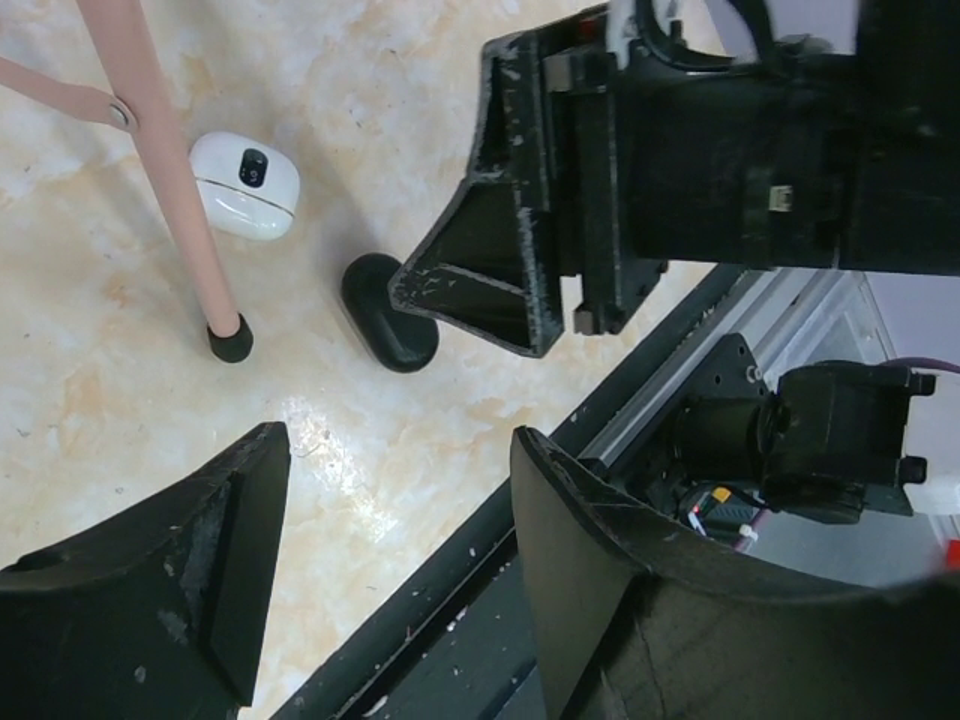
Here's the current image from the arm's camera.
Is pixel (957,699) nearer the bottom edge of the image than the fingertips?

Yes.

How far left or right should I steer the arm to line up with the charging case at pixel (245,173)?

6.9 centimeters left.

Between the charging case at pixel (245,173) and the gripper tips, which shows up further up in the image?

The charging case at pixel (245,173).

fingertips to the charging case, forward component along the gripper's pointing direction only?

17.6 centimeters.

